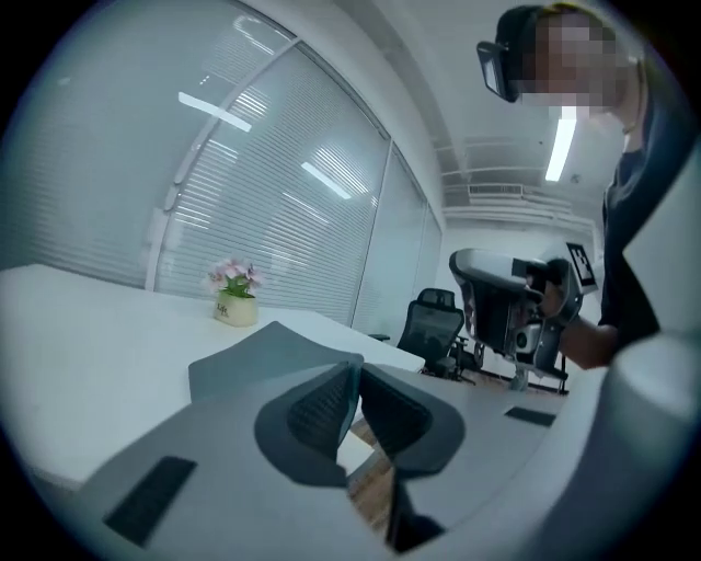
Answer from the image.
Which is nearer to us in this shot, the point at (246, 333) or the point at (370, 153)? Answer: The point at (246, 333).
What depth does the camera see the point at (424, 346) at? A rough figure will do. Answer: 1215 mm.
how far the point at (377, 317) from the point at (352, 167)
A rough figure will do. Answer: 1159 mm.
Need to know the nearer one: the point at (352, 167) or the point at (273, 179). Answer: The point at (273, 179).
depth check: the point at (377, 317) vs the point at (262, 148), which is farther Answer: The point at (377, 317).
